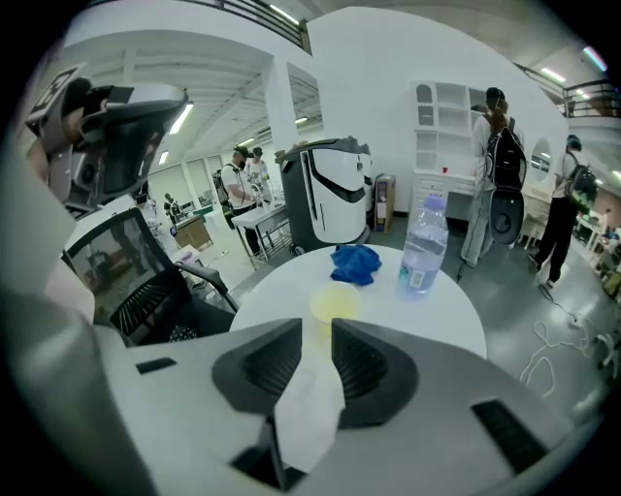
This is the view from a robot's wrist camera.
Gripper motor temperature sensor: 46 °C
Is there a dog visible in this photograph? No, there is not.
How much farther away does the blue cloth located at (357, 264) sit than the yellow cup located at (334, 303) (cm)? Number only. 9.3
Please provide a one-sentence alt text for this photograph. A gripper faces a round white table holding several small items in a busy indoor workspace.
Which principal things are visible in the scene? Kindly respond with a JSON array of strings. ["gripper", "round white table", "plastic bottle", "crumpled blue cloth", "yellow cup", "black office chair", "white-and-black machine", "white shelving unit", "people wearing backpacks", "white cable"]
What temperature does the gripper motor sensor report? 46 °C
